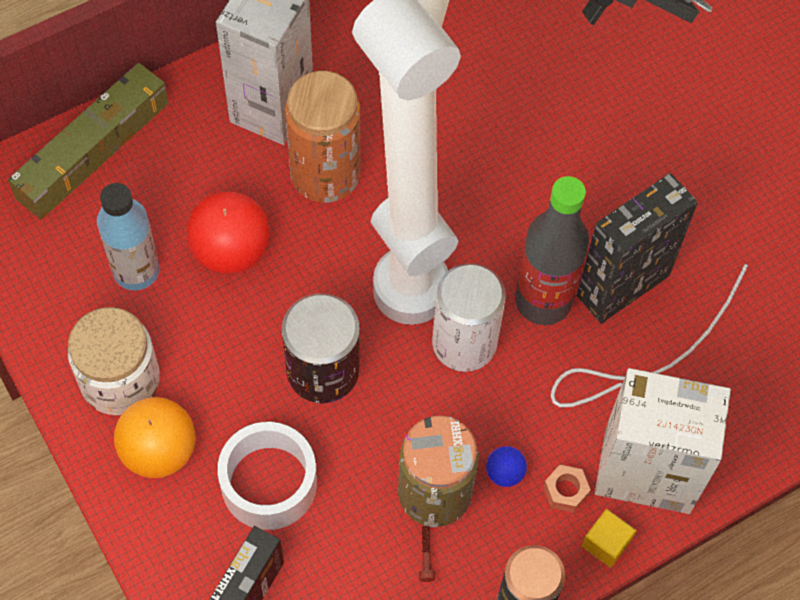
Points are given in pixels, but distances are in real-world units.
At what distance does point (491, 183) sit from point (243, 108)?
0.908ft

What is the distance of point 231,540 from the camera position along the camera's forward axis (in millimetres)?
1594

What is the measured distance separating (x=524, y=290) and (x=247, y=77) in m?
0.358

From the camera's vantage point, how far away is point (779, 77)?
1834 millimetres

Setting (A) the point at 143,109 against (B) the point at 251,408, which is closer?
(B) the point at 251,408

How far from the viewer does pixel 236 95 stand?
1.735m

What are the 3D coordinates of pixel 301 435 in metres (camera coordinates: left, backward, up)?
(0.095, -1.590, -0.131)

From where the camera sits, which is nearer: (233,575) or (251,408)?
(233,575)

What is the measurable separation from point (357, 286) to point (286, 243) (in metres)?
0.090

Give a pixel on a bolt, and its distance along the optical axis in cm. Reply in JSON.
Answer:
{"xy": [426, 556], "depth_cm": 157.9}

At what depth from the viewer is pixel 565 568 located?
1.589 m

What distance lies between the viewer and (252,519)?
1.576 metres

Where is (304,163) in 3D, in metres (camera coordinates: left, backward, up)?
(0.098, -1.683, 0.139)

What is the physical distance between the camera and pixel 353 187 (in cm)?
175.0

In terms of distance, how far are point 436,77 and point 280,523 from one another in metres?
0.513

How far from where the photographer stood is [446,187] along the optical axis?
1.765 m

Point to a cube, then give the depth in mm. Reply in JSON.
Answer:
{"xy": [608, 538], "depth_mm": 1566}

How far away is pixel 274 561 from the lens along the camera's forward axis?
1.536 m

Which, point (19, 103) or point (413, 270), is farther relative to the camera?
point (19, 103)
